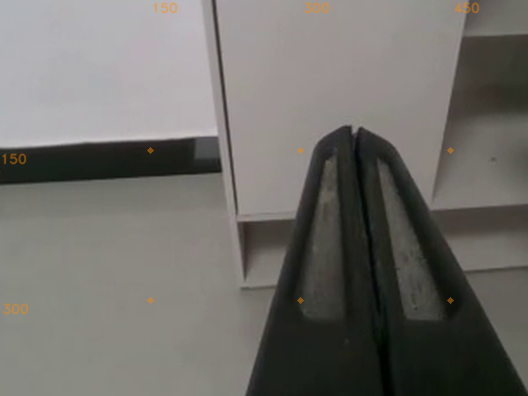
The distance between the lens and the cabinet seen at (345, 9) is 48 cm.
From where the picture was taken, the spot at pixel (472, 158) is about 71 cm away.
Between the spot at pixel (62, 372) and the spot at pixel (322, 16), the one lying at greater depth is the spot at pixel (62, 372).
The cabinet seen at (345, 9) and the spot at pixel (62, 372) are 51 cm apart.
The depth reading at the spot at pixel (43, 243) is 79 cm.
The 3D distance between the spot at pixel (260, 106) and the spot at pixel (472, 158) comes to 32 cm.
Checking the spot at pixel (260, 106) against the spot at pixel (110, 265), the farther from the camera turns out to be the spot at pixel (110, 265).
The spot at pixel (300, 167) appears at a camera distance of 59 cm.
